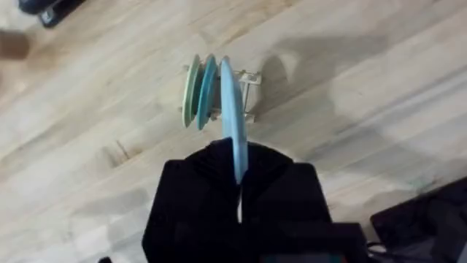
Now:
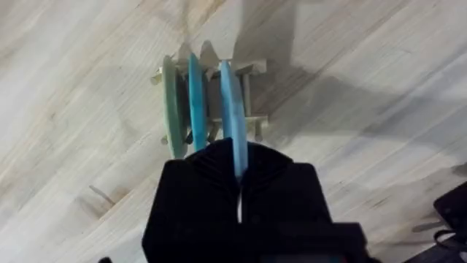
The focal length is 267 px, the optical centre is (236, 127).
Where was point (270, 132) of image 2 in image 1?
[254, 129]
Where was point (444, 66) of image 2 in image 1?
[385, 109]
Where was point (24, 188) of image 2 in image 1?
[70, 131]
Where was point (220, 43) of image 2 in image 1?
[234, 59]
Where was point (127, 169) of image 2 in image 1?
[147, 133]
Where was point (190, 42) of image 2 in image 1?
[215, 54]
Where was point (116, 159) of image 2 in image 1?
[141, 124]
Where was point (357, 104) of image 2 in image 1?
[321, 123]
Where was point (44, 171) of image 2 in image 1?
[89, 121]
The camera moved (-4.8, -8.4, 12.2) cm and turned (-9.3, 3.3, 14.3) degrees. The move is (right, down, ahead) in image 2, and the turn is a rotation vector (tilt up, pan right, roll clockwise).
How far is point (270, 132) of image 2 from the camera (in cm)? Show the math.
Match in image 1: (254, 129)
Lens distortion: small
Without the rotation = (254, 129) rotated by (9.3, -3.3, -14.3) degrees = (233, 83)
Disparity in y = 83 - 132 = -49 px
Pixels from centre = 83 - 127 = -44 px
Depth = (focal length * move down - pixels from centre * move ahead) / disparity = (267 * (-8.4) - (-44) * 12.2) / (-49) = (-2242.8 - (-536.8)) / (-49) = -1706 / (-49) = 34.8 cm
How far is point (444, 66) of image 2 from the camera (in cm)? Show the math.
Match in image 1: (385, 109)
Lens distortion: small
Without the rotation = (385, 109) rotated by (9.3, -3.3, -14.3) degrees = (356, 31)
Disparity in x = 356 - 444 = -88 px
Pixels from centre = 356 - 236 = 120 px
Depth = (focal length * move right - pixels from centre * move ahead) / disparity = (267 * (-4.8) - 120 * 12.2) / (-88) = (-1281.6 - 1464) / (-88) = -2745.6 / (-88) = 31.2 cm
